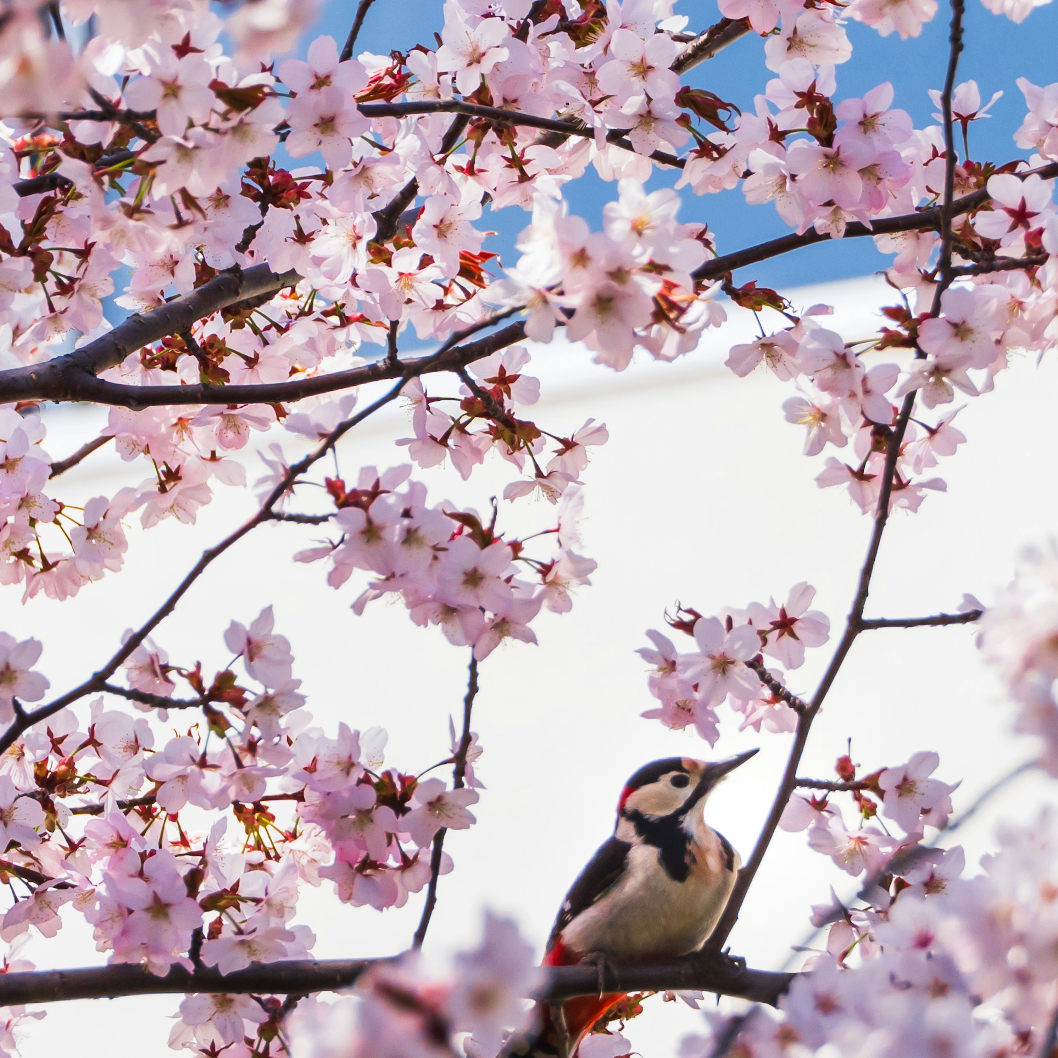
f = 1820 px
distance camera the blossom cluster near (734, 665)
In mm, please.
907 mm

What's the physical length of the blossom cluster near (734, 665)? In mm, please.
106 mm

